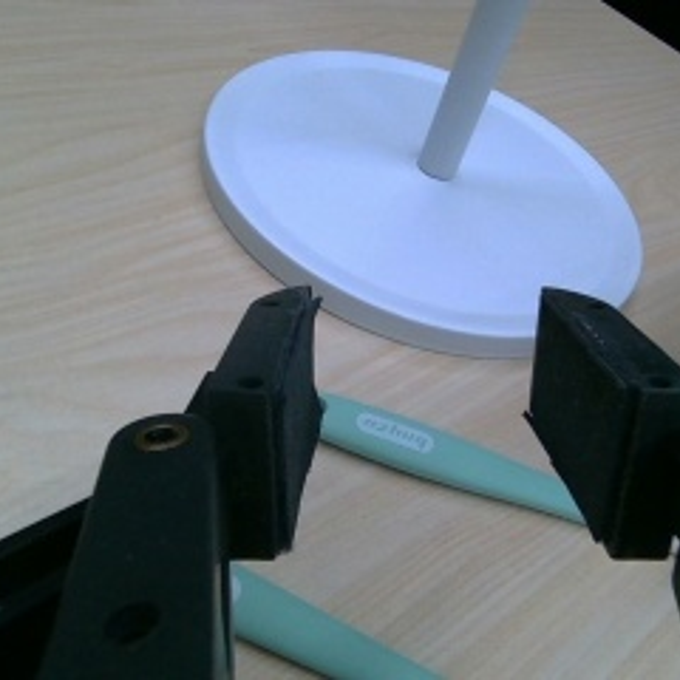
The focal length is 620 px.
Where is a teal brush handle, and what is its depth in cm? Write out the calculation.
Position in the image: (375, 432)
Edges: (444, 483), (459, 440)
Span in pixels = √((459 - 444)² + (483 - 440)²) = 46 px
Actual span ≈ 1.4 cm
Depth = focal length · actual span / span in pixels = 620 · 1.4 / 46 = 18.9 cm
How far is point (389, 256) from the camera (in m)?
0.234
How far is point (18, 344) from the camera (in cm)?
17.9
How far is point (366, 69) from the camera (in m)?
0.330
